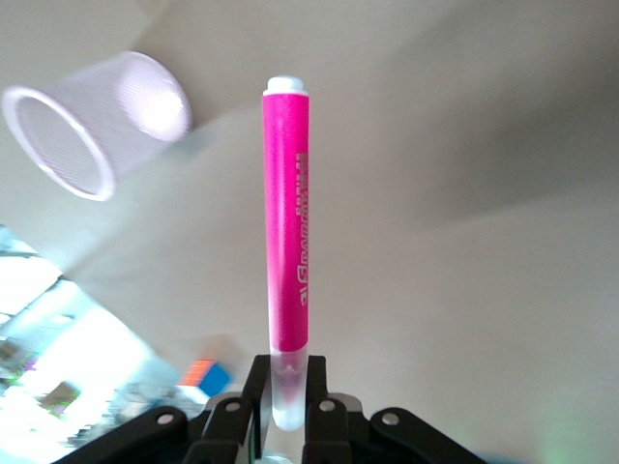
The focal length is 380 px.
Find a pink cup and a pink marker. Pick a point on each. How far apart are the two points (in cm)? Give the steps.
Pink cup: at (95, 123), depth ≈ 25.8 cm
Pink marker: at (288, 214), depth ≈ 12.1 cm
Difference in the image plane ≈ 16.0 cm
Depth difference = 25.8 − 12.1 = 13.7 cm
Total distance = √(difference in the image plane² + depth difference²) = √(16.0² + 13.7²) = 21.1 cm
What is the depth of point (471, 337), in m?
0.36
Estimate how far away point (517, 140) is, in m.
0.23
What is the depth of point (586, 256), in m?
0.25
